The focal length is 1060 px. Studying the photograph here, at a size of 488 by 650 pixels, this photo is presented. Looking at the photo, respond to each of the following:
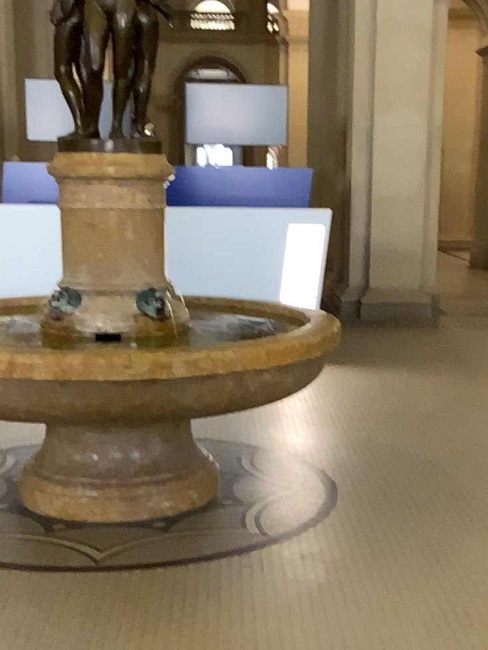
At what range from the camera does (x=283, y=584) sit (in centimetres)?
371

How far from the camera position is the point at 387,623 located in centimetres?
337

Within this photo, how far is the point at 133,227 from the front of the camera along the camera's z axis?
4.47 m

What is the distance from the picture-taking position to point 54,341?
445 centimetres

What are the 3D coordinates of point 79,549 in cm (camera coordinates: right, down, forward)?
(-63, 86, 404)

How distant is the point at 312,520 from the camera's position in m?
4.37

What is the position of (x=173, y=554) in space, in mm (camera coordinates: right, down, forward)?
(-267, 871, 3984)

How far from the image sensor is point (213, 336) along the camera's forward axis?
447cm

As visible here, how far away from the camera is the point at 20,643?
10.7 feet

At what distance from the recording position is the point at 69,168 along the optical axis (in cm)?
438

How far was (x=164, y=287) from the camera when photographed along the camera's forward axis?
4.68 metres
